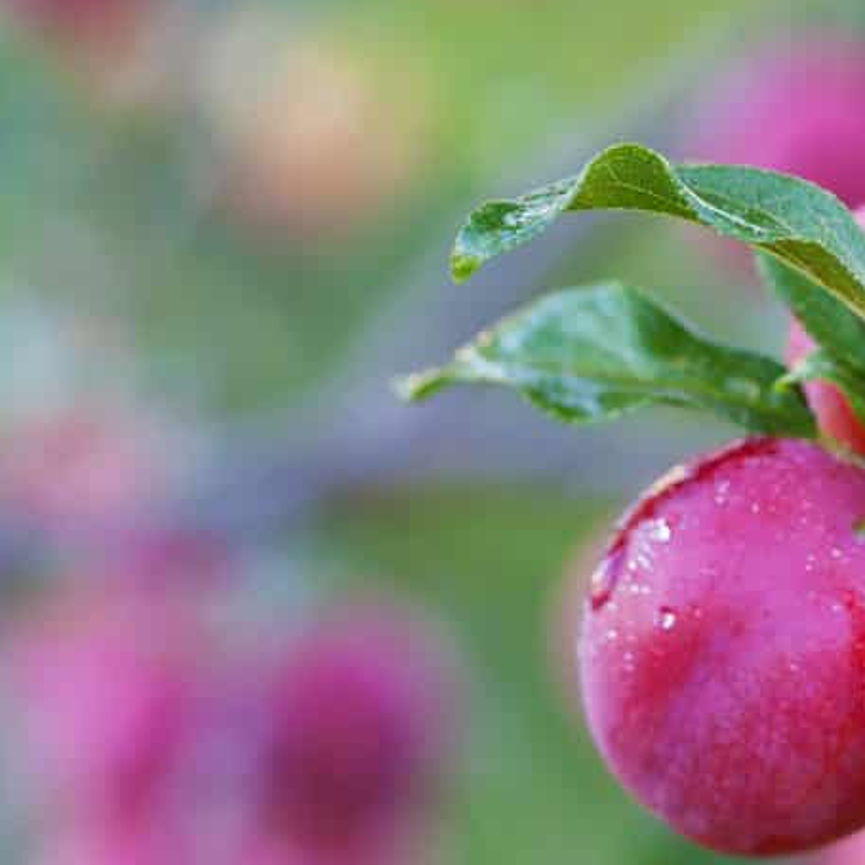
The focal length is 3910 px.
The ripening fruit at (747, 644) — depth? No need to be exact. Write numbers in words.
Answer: Thirty-nine centimetres.
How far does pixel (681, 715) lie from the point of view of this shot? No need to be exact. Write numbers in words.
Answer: Thirty-nine centimetres.
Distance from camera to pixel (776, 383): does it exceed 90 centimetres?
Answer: No.
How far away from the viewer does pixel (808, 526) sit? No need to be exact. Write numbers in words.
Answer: Thirty-nine centimetres.
